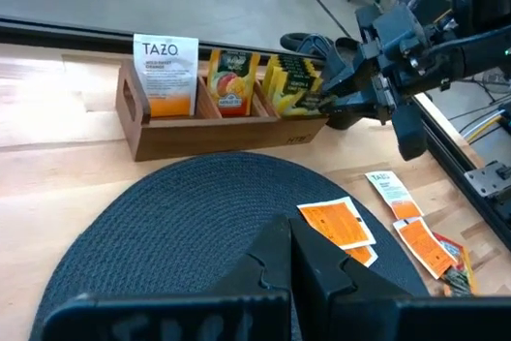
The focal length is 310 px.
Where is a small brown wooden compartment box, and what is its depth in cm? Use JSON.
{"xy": [181, 137], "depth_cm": 30.7}
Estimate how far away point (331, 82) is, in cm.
38.9
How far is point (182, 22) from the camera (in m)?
2.021
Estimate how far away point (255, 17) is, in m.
2.502
